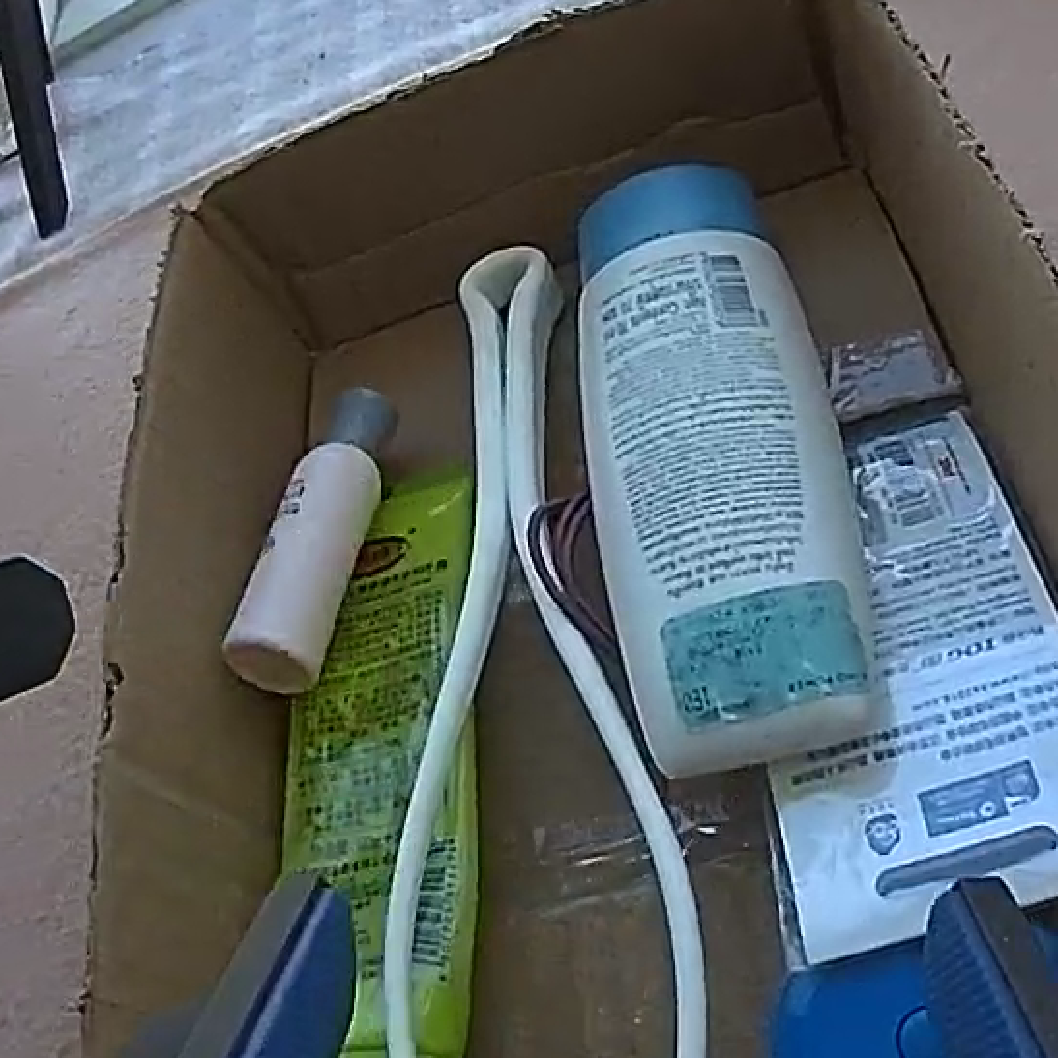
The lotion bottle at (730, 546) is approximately 4.5 cm in width.
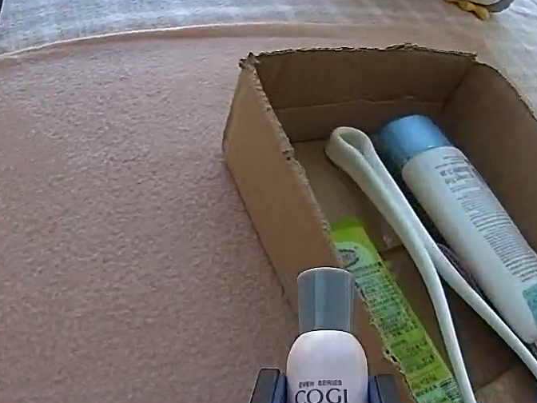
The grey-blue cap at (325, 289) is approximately 1.4 cm in width.
